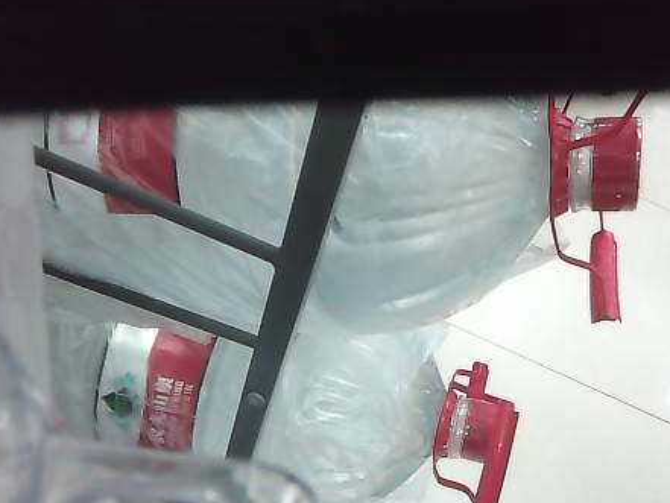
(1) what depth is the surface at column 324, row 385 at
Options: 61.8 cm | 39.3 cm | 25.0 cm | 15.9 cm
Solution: 61.8 cm
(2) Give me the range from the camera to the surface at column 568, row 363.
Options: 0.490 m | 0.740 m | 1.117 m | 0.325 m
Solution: 1.117 m
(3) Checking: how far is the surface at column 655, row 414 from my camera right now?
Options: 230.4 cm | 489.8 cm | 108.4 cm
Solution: 108.4 cm
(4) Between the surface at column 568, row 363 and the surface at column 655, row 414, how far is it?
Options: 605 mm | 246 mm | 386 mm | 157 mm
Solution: 157 mm
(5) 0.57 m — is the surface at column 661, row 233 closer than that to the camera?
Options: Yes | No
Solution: No
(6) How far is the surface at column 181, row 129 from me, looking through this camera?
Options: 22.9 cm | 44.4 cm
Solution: 44.4 cm
